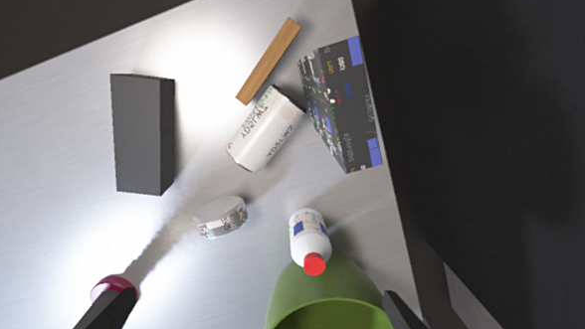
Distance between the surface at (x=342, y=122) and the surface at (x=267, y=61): 21.7 centimeters
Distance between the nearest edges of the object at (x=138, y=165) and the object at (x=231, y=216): 5.9 centimeters
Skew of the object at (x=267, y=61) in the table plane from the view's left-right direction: 52°
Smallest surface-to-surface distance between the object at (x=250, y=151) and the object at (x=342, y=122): 0.6 centimeters
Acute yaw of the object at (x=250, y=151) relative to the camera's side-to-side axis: 51°
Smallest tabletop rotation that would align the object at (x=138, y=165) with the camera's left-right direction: 82°
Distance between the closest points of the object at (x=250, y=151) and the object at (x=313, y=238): 10.5 centimeters
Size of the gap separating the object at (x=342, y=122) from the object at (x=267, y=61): 2.2 centimeters
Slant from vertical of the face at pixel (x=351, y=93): 90°
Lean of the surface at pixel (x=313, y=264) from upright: 90°
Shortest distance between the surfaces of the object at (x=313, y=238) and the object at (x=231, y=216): 7.4 centimeters
